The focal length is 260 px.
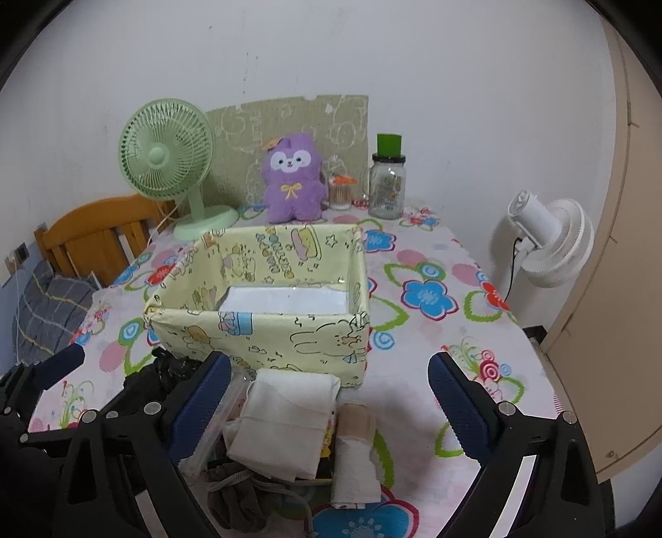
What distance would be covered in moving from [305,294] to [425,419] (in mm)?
209

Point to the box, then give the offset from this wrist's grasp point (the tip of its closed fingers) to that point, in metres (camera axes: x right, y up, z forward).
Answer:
(265, 335), offset (-0.048, -0.003, 0.054)

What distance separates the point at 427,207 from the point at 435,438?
56.9cm

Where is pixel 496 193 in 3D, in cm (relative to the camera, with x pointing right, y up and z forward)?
(51.9, 27.9, 63.3)

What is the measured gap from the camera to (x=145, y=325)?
30.4cm

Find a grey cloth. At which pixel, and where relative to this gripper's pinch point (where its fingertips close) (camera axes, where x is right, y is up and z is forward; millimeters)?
(240, 493), offset (-63, -111, -4)

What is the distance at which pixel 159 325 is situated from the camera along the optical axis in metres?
0.187

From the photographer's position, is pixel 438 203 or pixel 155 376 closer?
pixel 155 376

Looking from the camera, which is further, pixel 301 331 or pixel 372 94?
pixel 372 94

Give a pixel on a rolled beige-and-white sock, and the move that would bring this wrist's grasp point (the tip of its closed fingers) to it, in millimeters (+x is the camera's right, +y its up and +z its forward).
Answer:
(356, 451), offset (20, -95, 38)

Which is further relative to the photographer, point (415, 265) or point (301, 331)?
point (415, 265)

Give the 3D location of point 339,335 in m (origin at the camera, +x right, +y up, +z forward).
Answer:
(0.008, -0.037, 0.180)

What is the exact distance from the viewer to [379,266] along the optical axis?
1.304ft

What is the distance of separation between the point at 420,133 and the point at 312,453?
69.2 cm

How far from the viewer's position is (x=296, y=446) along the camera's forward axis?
0.489 feet

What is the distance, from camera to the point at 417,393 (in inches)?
8.75

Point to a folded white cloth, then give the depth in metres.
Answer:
(286, 414), 0.166 metres

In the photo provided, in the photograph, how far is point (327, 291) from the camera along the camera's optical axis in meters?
0.331

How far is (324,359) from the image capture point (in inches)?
7.90

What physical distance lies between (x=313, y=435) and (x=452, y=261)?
367mm

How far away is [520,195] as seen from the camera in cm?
52.8
